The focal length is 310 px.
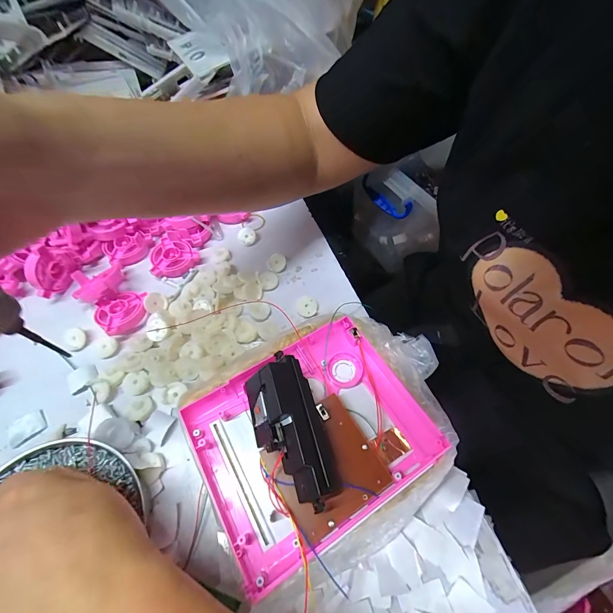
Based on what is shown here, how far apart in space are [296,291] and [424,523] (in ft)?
0.785

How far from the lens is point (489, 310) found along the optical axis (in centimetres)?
22.9

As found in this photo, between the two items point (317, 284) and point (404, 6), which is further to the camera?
point (317, 284)

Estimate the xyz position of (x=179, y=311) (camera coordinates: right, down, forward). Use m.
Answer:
(-0.135, 0.005, 0.327)

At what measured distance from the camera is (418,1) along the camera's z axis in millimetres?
208

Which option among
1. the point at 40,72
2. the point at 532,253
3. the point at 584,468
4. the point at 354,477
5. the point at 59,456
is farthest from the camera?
the point at 40,72

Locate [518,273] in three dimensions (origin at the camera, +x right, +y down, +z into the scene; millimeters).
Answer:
(139, -22, 202)

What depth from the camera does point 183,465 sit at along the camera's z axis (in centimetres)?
25.8

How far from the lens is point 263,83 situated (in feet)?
1.265

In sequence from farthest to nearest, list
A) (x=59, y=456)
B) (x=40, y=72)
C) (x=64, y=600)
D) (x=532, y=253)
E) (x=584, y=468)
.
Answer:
(x=40, y=72)
(x=584, y=468)
(x=59, y=456)
(x=532, y=253)
(x=64, y=600)

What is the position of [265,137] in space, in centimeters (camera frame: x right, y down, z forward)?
(-3.2, -13.5, 24.5)

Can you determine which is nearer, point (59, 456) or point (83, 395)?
point (59, 456)

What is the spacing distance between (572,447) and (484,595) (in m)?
0.153

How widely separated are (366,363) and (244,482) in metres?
0.134

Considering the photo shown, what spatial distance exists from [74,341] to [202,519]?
0.694 feet

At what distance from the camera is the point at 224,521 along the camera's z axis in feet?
0.684

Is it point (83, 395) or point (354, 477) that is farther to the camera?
point (83, 395)

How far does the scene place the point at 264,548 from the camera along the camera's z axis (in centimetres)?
20.5

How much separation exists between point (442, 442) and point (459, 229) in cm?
16.2

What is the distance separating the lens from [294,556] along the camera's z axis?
0.656ft

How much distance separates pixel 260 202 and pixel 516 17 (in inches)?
7.84

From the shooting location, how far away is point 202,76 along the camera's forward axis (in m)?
0.383

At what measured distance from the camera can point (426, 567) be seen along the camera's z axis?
224 millimetres
